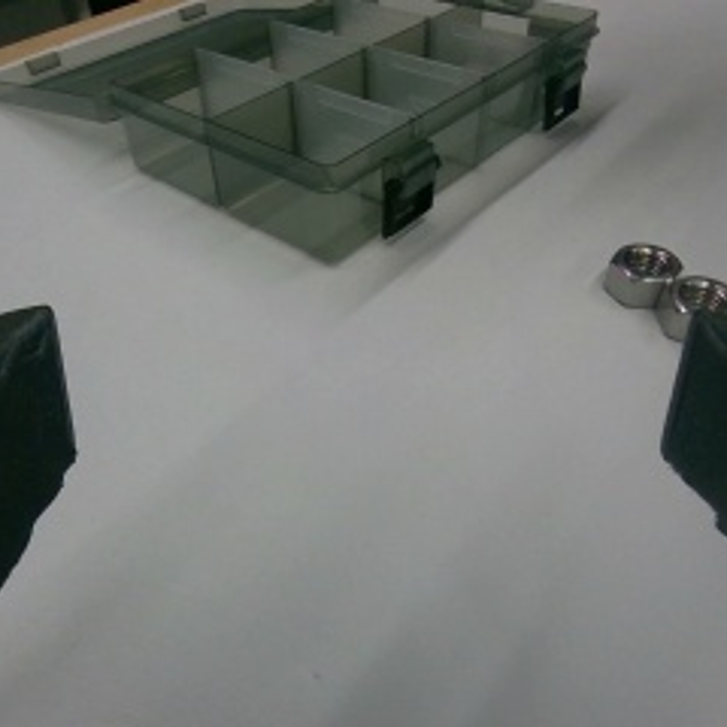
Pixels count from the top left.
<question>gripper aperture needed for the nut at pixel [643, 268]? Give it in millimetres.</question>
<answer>18 mm.</answer>
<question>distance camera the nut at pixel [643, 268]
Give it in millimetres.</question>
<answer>223 mm.</answer>
